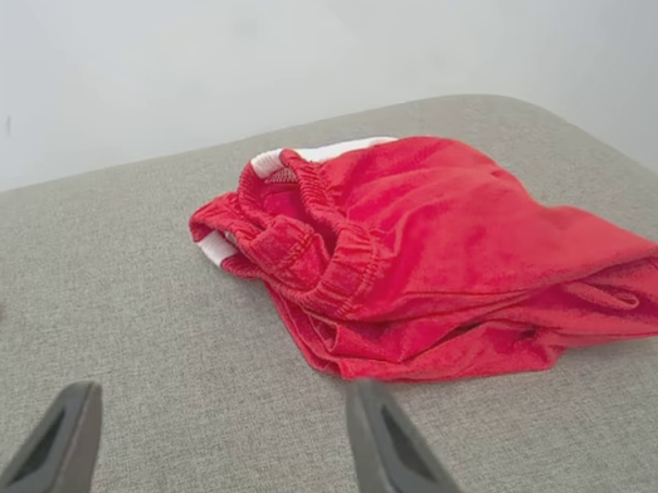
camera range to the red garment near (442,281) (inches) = 9.3
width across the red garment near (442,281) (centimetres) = 17.0
